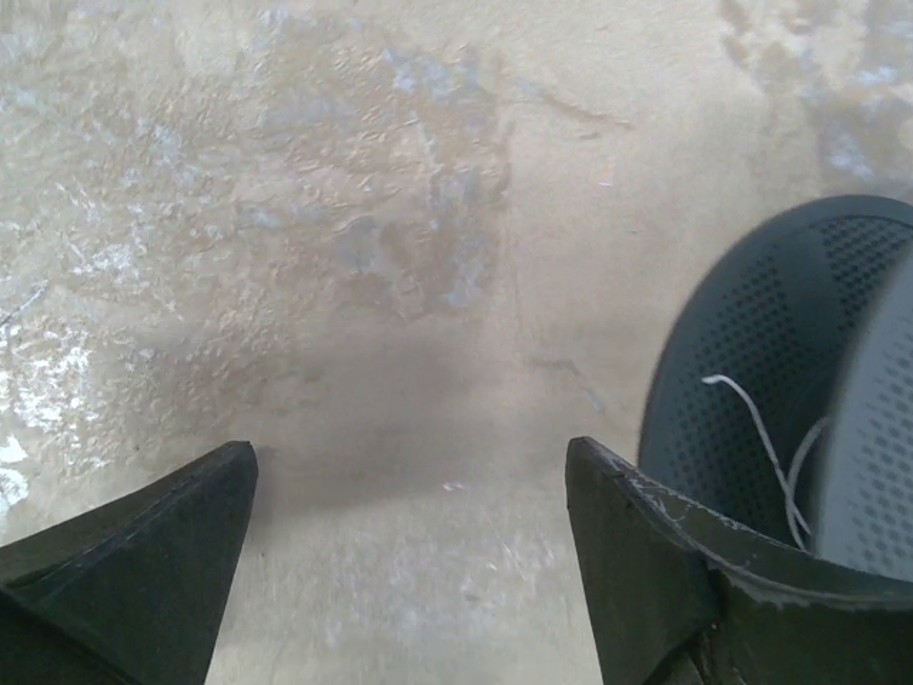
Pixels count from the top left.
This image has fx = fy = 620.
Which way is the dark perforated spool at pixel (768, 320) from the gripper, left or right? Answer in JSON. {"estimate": "right"}
